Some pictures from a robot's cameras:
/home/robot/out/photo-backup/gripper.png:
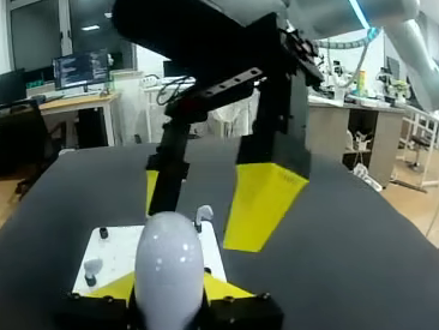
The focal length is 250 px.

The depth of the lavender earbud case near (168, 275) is 6.9cm.
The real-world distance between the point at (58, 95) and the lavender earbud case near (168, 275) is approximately 274.8cm.
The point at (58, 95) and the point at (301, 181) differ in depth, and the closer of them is the point at (301, 181).
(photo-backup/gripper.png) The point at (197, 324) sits 8.0cm from the camera.
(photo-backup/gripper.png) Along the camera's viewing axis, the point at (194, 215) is 35.4cm out.
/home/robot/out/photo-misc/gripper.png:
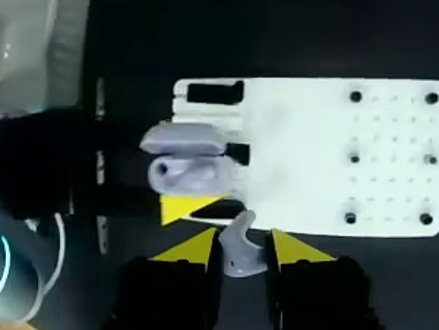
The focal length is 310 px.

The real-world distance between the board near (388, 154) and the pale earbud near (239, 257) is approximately 23.3cm.
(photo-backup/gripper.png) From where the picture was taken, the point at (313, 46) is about 11.0cm away.
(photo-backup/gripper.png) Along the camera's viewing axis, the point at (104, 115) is 205.2cm out.
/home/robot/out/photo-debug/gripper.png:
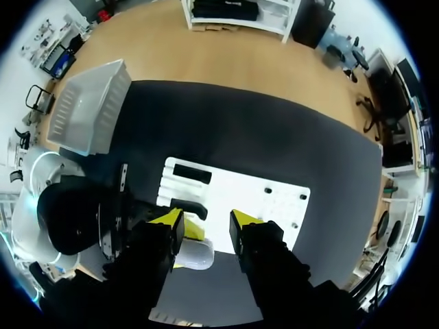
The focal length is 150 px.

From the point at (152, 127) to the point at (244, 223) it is 27.5cm.
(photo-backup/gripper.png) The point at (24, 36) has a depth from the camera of 214.7cm.
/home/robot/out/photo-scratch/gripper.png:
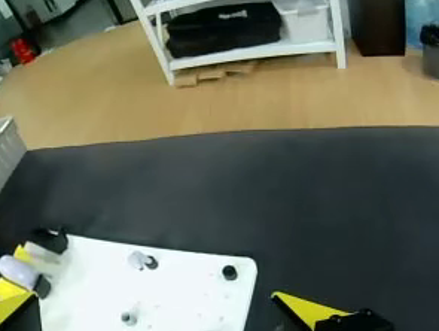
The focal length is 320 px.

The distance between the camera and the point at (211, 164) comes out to 38.5cm.
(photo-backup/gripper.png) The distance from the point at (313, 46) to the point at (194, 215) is 28.8cm.
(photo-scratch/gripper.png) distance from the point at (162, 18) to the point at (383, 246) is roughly 232.3cm
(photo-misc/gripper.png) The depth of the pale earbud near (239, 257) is 10.3cm.
